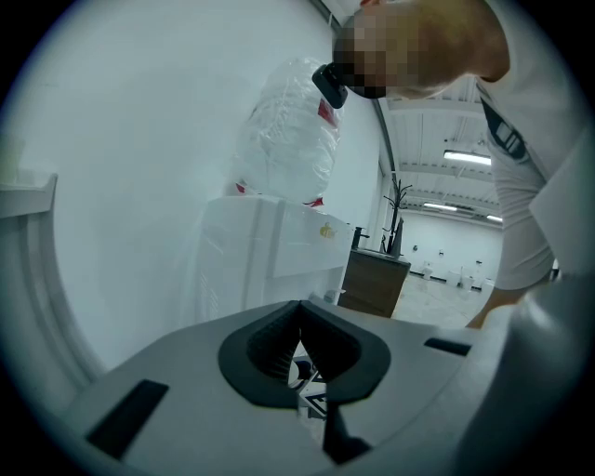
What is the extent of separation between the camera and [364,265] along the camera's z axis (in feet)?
2.493

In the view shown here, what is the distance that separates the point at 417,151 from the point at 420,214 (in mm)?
2544

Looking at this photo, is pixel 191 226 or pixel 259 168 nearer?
pixel 259 168

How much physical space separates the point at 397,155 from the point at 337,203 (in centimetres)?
276.6

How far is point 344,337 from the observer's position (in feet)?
0.194

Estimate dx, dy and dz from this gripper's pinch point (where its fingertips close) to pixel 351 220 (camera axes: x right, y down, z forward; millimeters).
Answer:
(427, -178, 984)

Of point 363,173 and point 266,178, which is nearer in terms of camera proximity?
point 266,178

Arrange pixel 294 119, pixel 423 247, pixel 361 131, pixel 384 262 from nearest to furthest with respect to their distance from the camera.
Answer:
pixel 294 119 → pixel 384 262 → pixel 361 131 → pixel 423 247

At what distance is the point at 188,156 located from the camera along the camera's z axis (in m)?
0.276

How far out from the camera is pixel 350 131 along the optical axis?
2.791ft

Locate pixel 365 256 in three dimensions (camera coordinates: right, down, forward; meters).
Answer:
(0.389, 0.115, 0.758)

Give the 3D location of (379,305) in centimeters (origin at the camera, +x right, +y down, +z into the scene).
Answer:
(46.4, 39.6, 68.7)

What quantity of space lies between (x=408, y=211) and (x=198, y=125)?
5455 mm

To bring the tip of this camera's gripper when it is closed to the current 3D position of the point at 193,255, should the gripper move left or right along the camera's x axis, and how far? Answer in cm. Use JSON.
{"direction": "left", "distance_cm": 29.9}

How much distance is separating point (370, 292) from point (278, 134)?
0.852m

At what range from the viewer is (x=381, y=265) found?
27.50 inches

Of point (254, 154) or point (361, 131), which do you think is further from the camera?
point (361, 131)

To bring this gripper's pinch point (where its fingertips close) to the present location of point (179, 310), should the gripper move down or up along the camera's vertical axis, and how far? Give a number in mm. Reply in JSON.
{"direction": "down", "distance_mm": 167}

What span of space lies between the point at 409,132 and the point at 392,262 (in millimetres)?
2594

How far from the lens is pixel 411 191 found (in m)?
3.485

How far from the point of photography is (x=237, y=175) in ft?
0.933

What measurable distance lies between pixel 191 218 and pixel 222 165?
0.561 feet

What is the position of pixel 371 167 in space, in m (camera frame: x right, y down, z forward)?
(0.794, -0.744, 1.337)

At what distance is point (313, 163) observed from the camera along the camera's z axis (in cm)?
27.6

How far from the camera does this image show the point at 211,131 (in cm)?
29.5

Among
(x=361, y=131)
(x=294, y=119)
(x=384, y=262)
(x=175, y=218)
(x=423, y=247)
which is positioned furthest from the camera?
(x=423, y=247)

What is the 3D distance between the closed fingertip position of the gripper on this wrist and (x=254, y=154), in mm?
281
